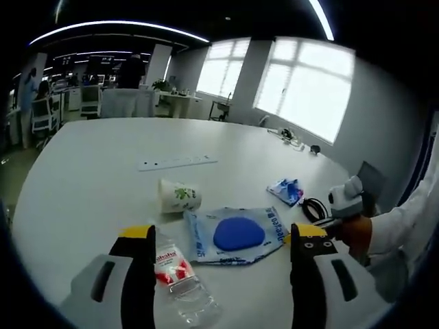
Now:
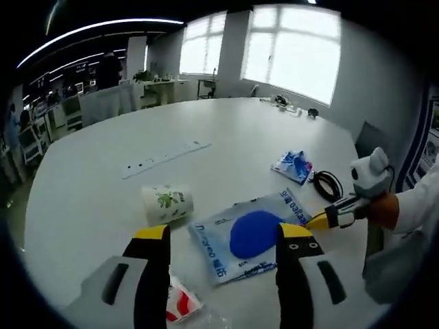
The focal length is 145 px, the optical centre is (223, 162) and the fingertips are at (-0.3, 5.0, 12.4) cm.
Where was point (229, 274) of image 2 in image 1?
[207, 257]
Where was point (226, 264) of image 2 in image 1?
[206, 248]
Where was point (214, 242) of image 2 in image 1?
[201, 229]
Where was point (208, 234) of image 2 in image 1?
[198, 222]
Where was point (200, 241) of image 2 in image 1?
[191, 225]
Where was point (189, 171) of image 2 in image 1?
[197, 179]
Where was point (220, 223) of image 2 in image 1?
[211, 218]
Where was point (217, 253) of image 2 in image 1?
[201, 239]
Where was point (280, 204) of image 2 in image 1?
[263, 217]
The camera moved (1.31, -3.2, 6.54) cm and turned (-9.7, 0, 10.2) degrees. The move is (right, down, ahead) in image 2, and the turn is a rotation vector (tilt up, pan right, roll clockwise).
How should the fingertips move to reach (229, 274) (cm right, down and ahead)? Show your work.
Same point in image 1: (207, 257)
Lens distortion: too large to triangulate
Estimated depth ~ 16.2 cm
Right of the camera ~ 0.9 cm
Down from the camera ~ 16.1 cm
Offset = (right, down, depth) - fingertips = (0.9, 16.1, 16.2) - (-0.3, 5.0, 12.4) = (1.2, 11.1, 3.8) cm
Would closing now pinch that exact spot? no
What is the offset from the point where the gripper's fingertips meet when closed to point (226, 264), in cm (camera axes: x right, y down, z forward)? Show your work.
Same point in image 1: (206, 248)
Lens distortion: too large to triangulate
Estimated depth ~ 17.5 cm
Right of the camera ~ 0.5 cm
Down from the camera ~ 15.0 cm
Offset = (right, down, depth) - fingertips = (0.5, 15.0, 17.5) - (-0.3, 5.0, 12.4) = (0.8, 10.0, 5.1) cm
Would closing now pinch that exact spot? no
